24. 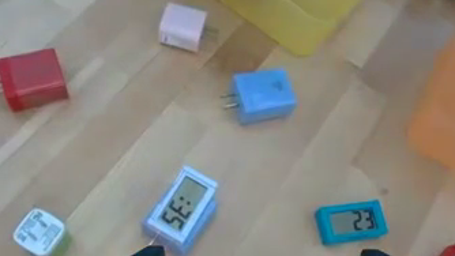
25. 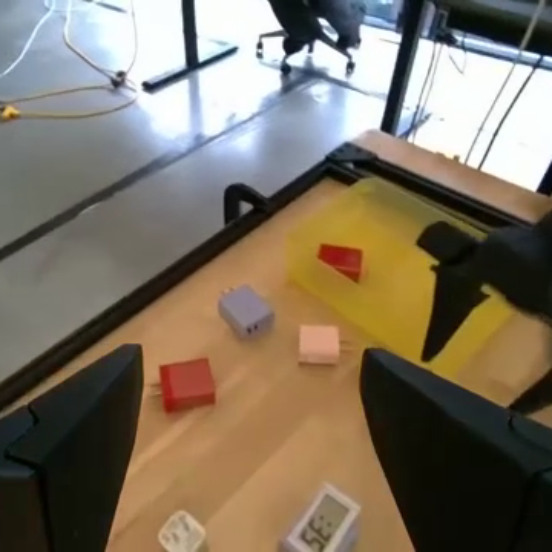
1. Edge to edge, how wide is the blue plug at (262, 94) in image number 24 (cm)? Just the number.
6.1
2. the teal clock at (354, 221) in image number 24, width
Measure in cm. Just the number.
3.6
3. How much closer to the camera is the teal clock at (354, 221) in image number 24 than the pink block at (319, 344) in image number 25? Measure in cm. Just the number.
13.1
